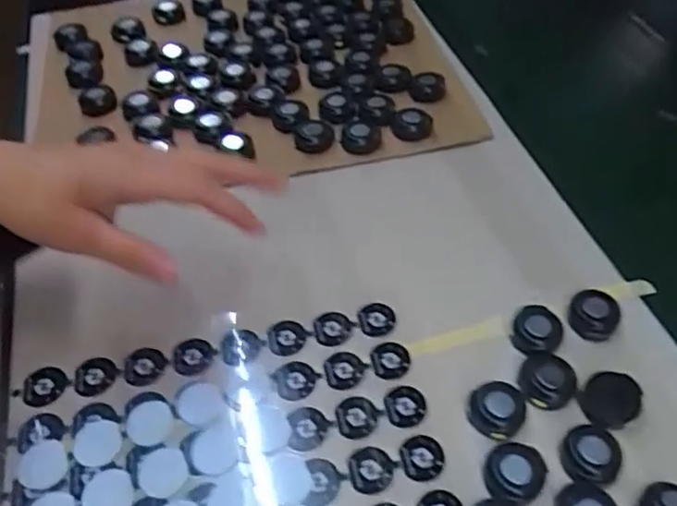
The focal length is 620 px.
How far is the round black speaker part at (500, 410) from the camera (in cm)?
32.7
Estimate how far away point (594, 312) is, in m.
0.359
